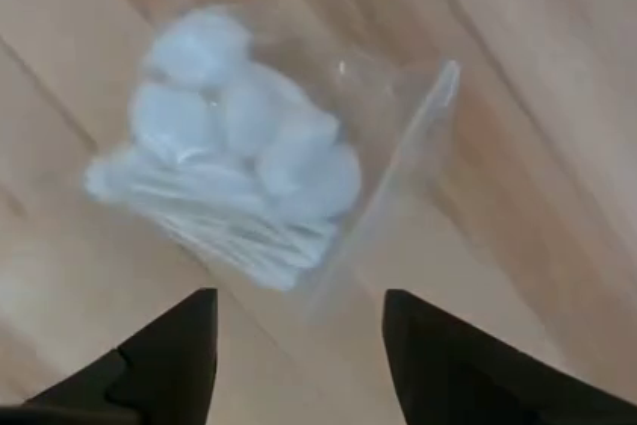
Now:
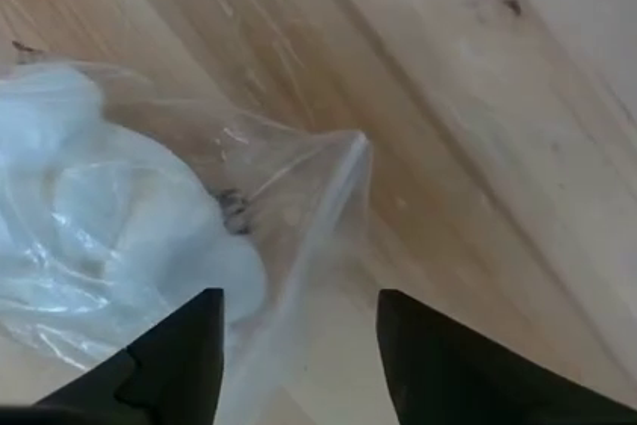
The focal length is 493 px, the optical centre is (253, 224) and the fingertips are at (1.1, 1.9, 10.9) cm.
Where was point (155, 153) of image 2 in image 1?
[284, 84]
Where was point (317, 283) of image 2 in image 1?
[401, 188]
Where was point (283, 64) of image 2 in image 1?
[379, 14]
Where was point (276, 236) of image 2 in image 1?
[373, 147]
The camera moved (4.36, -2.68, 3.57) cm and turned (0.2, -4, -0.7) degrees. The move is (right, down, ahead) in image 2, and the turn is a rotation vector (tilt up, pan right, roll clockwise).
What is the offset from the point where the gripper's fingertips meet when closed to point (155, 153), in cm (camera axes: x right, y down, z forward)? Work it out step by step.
Same point in image 1: (284, 84)
Lens distortion: small
Corrected for the turn = (284, 84) rotated by (-0.2, 4, 0.7) degrees = (320, 85)
Shift in x = 320 - 155 = 165 px
Pixels from centre = 320 - 253 = 67 px
Depth = (focal length * move right - pixels from centre * move ahead) / shift = (493 * 4.36 - 67 * 3.57) / 165 = (2149.48 - 239.19) / 165 = 1910.29 / 165 = 11.6 cm
Right of the camera = (x - centre x) * depth / focal length = (155 - 253) * 11.6 / 493 = -2.3 cm
Down from the camera = (y - centre y) * depth / focal length = (153 - 224) * 11.6 / 493 = -1.7 cm
Offset = (right, down, depth) - fingertips = (-2.3, -1.7, 11.6) - (1.1, 1.9, 10.9) = (-3.4, -3.6, 0.7) cm
Between the fingers? no
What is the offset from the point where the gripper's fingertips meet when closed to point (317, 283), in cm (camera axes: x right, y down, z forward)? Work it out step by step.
Same point in image 1: (401, 188)
Lens distortion: small
Corrected for the turn = (401, 188) rotated by (-0.2, 4, 0.7) degrees = (440, 191)
Shift in x = 440 - 317 = 123 px
Pixels from centre = 440 - 253 = 187 px
Depth = (focal length * move right - pixels from centre * move ahead) / shift = (493 * 4.36 - 187 * 3.57) / 123 = (2149.48 - 667.59) / 123 = 1481.89 / 123 = 12.0 cm
Right of the camera = (x - centre x) * depth / focal length = (317 - 253) * 12.0 / 493 = 1.6 cm
Down from the camera = (y - centre y) * depth / focal length = (283 - 224) * 12.0 / 493 = 1.4 cm
Offset = (right, down, depth) - fingertips = (1.6, 1.4, 12.0) - (1.1, 1.9, 10.9) = (0.5, -0.5, 1.1) cm
Between the fingers? maybe
